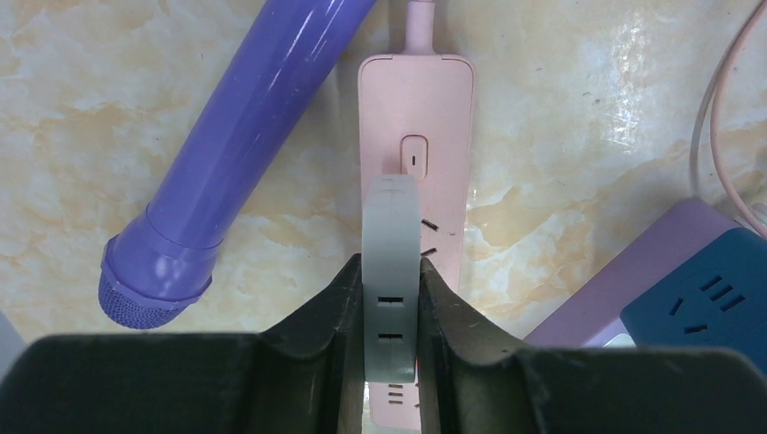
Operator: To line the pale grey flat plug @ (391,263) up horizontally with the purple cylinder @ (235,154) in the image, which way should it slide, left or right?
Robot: left
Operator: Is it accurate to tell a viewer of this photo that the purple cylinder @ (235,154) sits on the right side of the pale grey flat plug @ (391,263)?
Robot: no
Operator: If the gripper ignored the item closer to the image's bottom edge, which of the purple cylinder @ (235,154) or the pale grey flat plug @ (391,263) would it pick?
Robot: the purple cylinder
